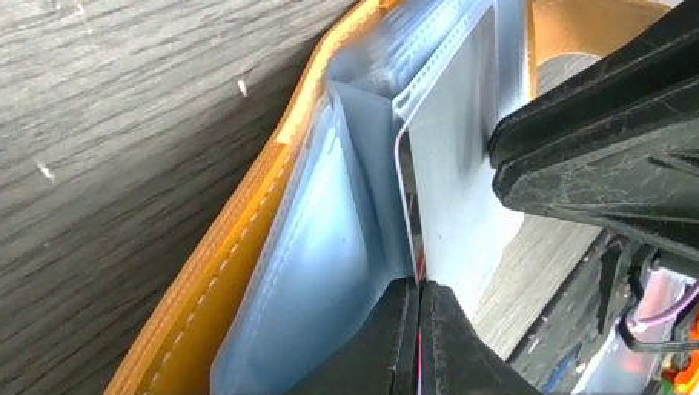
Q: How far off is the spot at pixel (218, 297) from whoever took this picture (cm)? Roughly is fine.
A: About 10 cm from the camera.
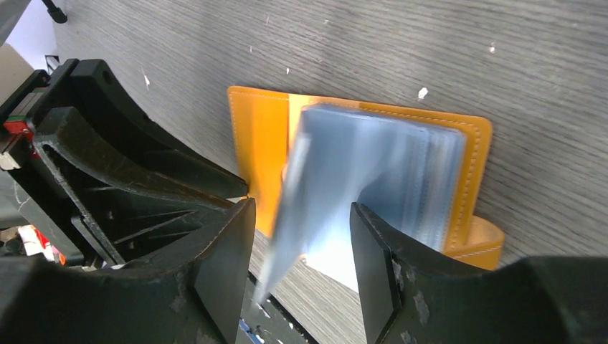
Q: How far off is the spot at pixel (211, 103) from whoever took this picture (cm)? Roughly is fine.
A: About 24 cm from the camera.
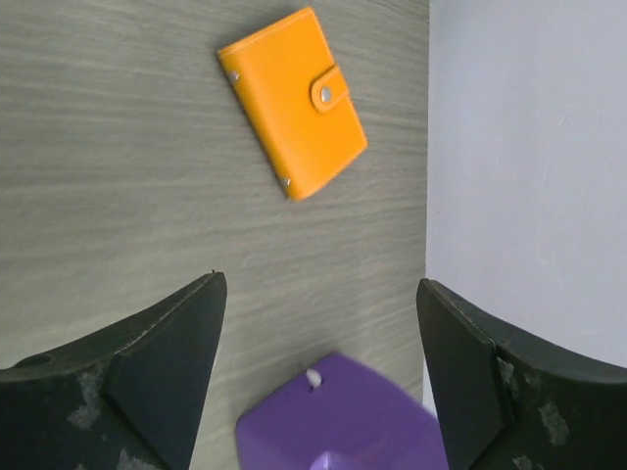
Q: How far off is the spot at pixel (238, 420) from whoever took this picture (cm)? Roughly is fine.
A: About 29 cm from the camera.
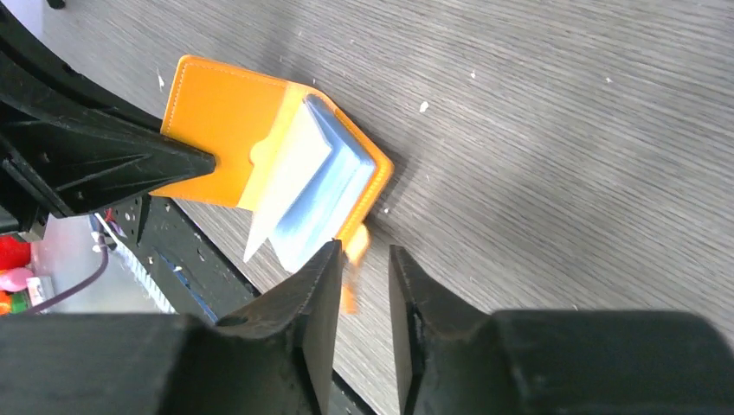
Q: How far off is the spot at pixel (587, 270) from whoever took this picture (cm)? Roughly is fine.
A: About 16 cm from the camera.
